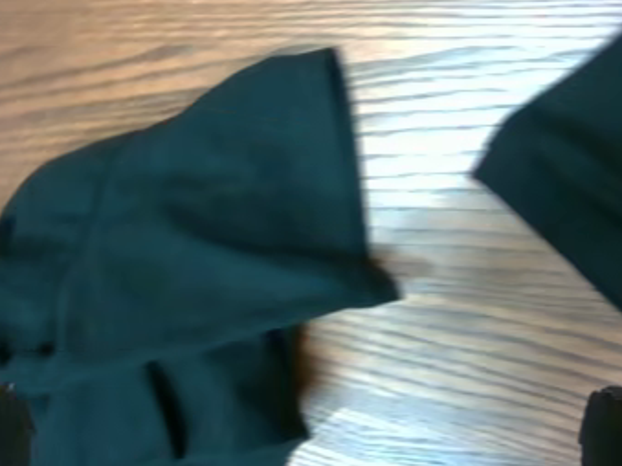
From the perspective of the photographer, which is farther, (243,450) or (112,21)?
(112,21)

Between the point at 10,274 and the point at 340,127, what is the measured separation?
0.659 feet

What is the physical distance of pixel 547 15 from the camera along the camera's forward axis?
0.259 m

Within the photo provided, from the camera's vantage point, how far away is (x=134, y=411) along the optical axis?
10.59 inches

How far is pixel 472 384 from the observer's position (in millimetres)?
292

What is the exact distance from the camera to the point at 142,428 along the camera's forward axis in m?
0.267

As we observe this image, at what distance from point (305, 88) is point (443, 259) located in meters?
0.107

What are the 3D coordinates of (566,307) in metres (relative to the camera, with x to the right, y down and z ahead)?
(0.116, 0.033, 0.273)

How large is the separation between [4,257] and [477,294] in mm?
258

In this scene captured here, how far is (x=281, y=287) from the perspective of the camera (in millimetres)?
270

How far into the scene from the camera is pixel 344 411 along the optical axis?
31.5 centimetres

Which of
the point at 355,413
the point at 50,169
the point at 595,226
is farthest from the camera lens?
the point at 50,169

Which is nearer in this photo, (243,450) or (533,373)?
(243,450)

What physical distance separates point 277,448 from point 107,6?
254 mm

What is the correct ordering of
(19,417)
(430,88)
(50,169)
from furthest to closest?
(50,169), (430,88), (19,417)

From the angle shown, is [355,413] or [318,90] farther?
[355,413]

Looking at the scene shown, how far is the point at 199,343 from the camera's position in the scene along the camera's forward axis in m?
0.266

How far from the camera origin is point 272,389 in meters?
0.275

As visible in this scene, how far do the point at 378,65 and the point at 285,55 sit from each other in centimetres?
4.9

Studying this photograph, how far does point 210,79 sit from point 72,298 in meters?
0.132

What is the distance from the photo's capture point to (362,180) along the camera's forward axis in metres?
0.296

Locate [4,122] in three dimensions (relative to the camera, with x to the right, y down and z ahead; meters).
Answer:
(-0.191, -0.069, 0.364)

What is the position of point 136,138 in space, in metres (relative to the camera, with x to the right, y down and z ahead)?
(-0.094, -0.051, 0.317)
